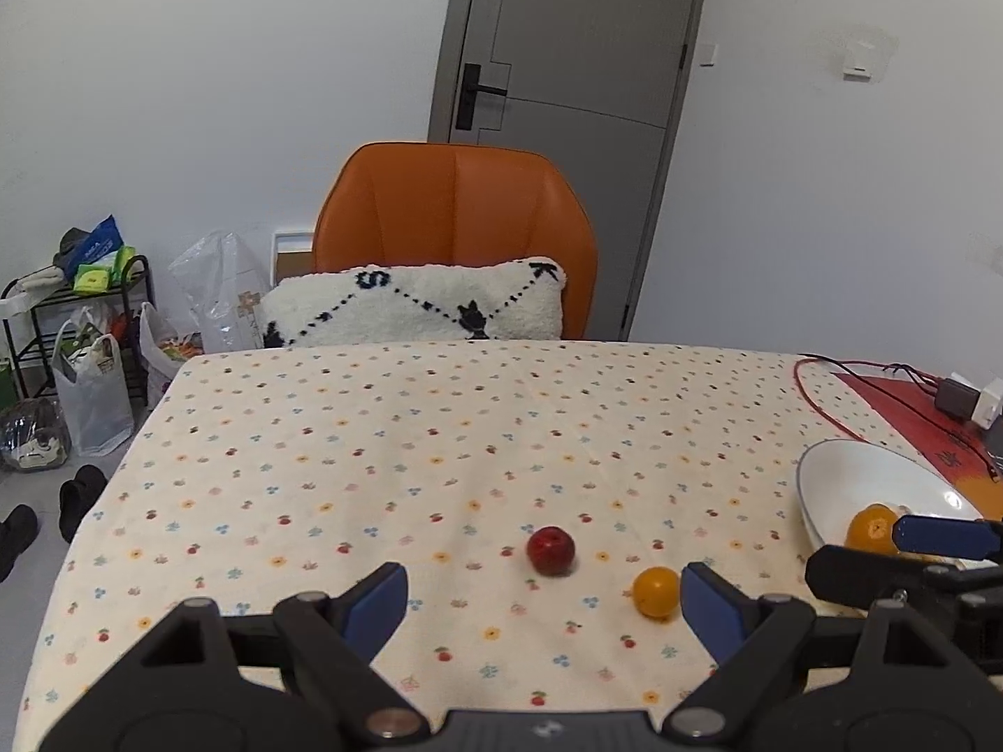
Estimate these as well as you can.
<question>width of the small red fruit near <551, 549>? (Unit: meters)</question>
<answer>0.025 m</answer>
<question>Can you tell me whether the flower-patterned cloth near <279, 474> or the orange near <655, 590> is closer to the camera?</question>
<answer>The orange</answer>
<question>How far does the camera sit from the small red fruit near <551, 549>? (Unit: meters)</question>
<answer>0.263 m</answer>
